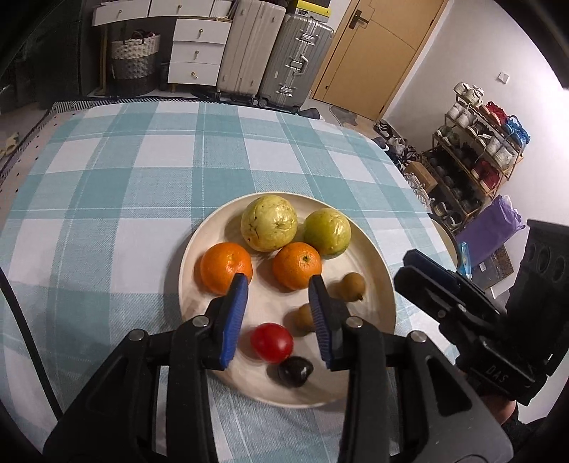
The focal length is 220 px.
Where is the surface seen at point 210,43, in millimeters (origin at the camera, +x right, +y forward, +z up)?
(-424, 965, 1109)

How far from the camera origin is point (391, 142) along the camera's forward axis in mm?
1772

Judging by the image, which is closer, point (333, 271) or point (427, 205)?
point (333, 271)

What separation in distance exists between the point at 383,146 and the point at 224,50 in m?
1.376

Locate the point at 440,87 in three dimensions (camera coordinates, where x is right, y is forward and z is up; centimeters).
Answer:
(157.3, 137.7, 131.6)

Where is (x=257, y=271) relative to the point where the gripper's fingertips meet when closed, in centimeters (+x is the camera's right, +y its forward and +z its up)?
(-1.9, 5.9, -0.8)

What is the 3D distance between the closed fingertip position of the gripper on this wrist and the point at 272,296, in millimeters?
58

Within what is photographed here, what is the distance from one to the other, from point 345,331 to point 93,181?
11.07 inches

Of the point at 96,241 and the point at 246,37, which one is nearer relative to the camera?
the point at 96,241

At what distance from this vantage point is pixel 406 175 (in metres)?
1.314

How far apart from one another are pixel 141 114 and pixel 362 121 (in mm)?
2217

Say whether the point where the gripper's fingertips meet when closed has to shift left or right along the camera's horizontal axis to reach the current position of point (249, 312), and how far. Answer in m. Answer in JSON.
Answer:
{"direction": "left", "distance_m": 0.024}

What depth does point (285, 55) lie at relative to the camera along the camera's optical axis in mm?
1111

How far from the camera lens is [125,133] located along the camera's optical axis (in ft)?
0.800

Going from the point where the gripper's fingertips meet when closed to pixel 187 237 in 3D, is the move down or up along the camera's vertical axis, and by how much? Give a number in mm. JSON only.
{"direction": "up", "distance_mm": 21}

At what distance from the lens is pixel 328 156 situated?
36.0 centimetres

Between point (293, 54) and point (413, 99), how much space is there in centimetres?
148.1

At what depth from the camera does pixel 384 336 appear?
7.1cm

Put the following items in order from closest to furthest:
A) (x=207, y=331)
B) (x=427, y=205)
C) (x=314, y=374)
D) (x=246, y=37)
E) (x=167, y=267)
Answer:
(x=207, y=331)
(x=314, y=374)
(x=167, y=267)
(x=246, y=37)
(x=427, y=205)

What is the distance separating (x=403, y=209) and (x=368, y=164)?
0.114m

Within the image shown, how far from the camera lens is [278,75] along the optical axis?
4.036 ft

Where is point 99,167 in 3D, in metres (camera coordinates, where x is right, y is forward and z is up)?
(-0.223, 0.198, 0.069)

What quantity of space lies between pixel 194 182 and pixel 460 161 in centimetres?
172.7

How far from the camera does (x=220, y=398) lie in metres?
0.119

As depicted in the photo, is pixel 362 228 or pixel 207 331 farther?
pixel 362 228

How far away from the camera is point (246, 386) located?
0.115 metres

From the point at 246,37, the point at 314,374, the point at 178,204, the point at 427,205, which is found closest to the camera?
the point at 314,374
